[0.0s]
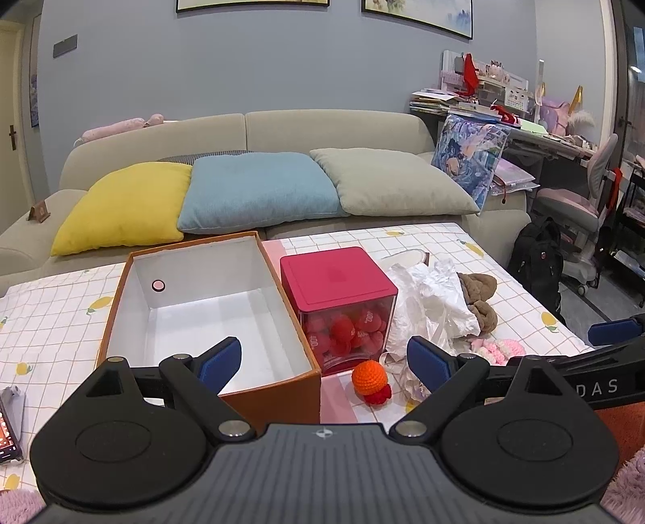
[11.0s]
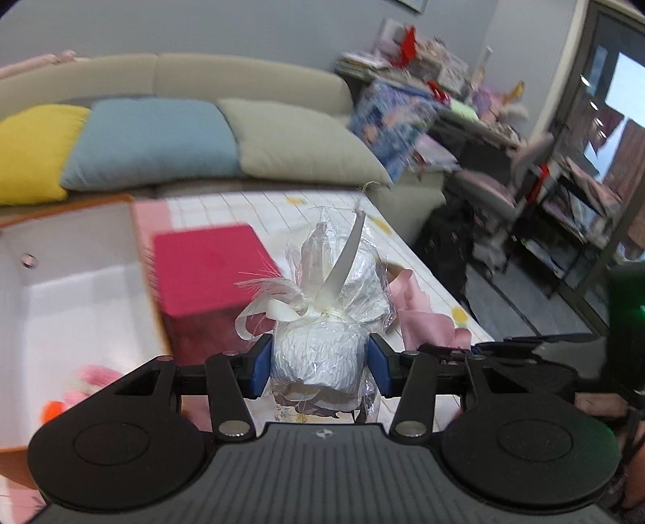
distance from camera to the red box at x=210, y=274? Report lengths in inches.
10.2 inches

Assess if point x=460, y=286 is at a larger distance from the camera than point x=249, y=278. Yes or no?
yes

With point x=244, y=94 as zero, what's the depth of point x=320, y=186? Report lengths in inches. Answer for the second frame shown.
-13.0 inches

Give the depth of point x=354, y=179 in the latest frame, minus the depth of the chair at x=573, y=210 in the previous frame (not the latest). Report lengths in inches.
-12.5 inches

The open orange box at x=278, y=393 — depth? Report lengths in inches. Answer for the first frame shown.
9.1 inches

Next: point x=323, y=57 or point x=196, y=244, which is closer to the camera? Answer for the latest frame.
point x=196, y=244

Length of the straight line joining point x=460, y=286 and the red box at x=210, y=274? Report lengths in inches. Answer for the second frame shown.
40.9 inches

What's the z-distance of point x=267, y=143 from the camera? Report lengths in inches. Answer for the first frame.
49.2 inches

